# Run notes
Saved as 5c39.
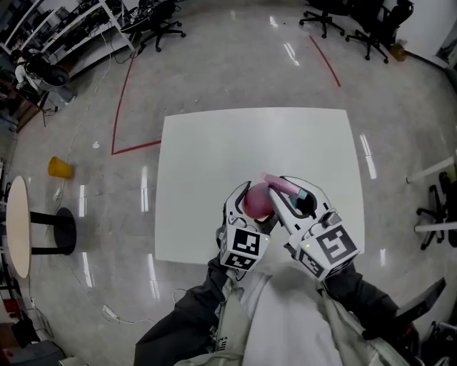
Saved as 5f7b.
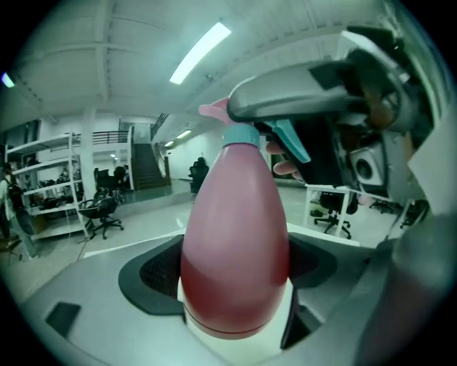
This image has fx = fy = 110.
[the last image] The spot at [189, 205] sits 259 centimeters from the camera.
